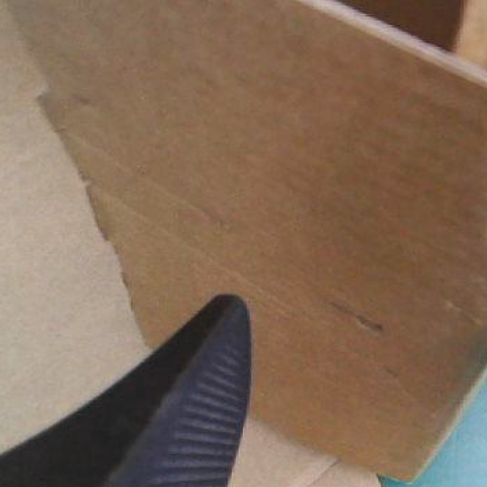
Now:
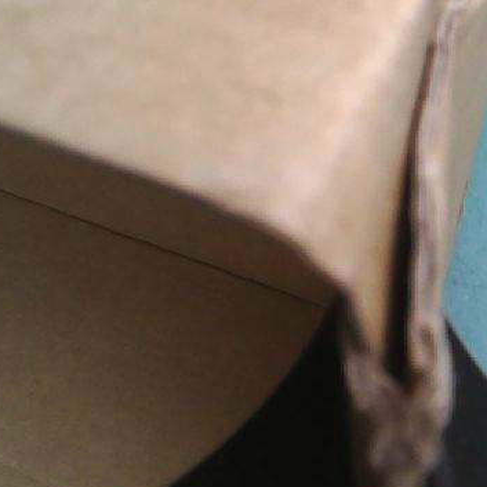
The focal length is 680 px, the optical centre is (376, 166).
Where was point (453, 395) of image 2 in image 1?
on the gripper
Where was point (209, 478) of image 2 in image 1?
on the gripper
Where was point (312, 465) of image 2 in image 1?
on the gripper
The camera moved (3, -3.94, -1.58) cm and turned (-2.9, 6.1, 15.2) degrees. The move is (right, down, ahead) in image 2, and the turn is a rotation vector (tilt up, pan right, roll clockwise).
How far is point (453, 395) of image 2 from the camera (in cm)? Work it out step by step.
In image 1: it moves with the camera, so can't triangulate
Depth by eye ≈ 8.7 cm
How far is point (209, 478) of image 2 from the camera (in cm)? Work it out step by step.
In image 1: it moves with the camera, so can't triangulate
Depth by eye ≈ 6.8 cm
